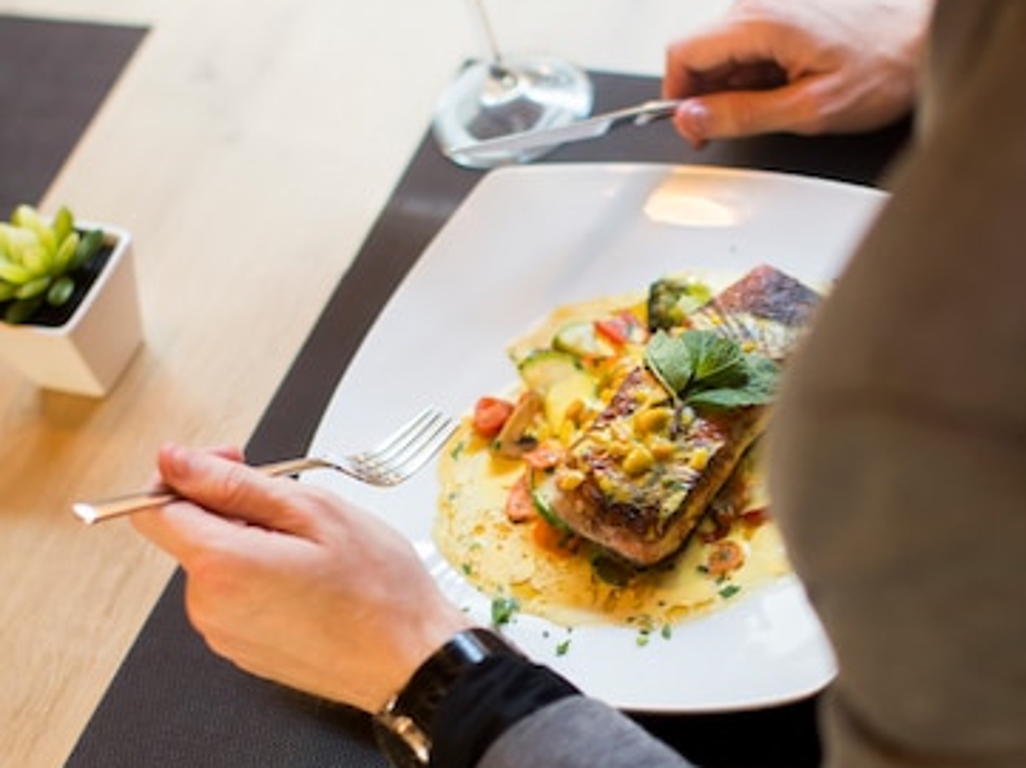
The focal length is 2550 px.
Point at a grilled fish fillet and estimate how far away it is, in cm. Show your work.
Pixel: (675, 439)
Edge pixels: (592, 539), (794, 280)
Size in pixels = √((794 - 592)² + (539 - 280)²) = 328 px
Real size ≈ 13.7 cm
Depth = focal length × real size / size in pixels = 2550 × 13.7 / 328 = 106.5 cm
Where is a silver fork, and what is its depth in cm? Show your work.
Pixel: (351, 465)
Edge pixels: (75, 513), (447, 439)
Size in pixels = √((447 - 75)² + (513 - 439)²) = 379 px
Real size ≈ 16.5 cm
Depth = focal length × real size / size in pixels = 2550 × 16.5 / 379 = 111.0 cm
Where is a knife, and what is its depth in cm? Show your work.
Pixel: (558, 135)
Edge pixels: (450, 157), (677, 106)
Size in pixels = √((677 - 450)² + (157 - 106)²) = 233 px
Real size ≈ 11.0 cm
Depth = focal length × real size / size in pixels = 2550 × 11.0 / 233 = 120.4 cm
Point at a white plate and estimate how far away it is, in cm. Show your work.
Pixel: (527, 283)
Edge pixels: (555, 169), (657, 709)
Size in pixels = √((657 - 555)² + (709 - 169)²) = 550 px
Real size ≈ 24.9 cm
Depth = focal length × real size / size in pixels = 2550 × 24.9 / 550 = 115.4 cm
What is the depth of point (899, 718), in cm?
78.0
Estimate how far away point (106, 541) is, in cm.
113.0
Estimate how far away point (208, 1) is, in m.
1.367
